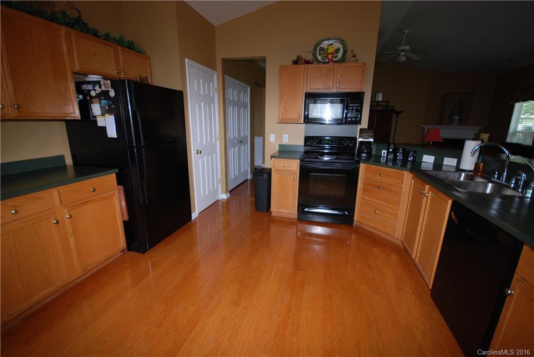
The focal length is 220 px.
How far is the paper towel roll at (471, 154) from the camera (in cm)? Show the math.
Opposite edges: (473, 140), (466, 171)
Physical size ~ 30.9 cm
Size in the image = sqrt((473 - 466)**2 + (171 - 140)**2) = 32 px
Depth = focal length * physical size / size in the image = 220 * 30.9 / 32 = 212.4 cm
